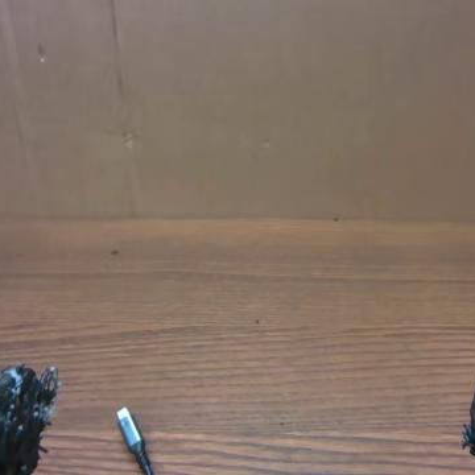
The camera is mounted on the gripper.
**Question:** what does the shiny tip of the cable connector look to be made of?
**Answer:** Silver-coloured metal

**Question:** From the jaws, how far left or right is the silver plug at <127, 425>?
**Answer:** 0.098 m left

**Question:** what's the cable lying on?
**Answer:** It's lying on a brown tabletop with a wood-grain look.

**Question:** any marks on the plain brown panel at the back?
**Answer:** Yes, it has a few small scuffs or dents and faint vertical creases on the left side.

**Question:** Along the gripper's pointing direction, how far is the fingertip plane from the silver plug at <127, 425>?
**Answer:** 0.144 m

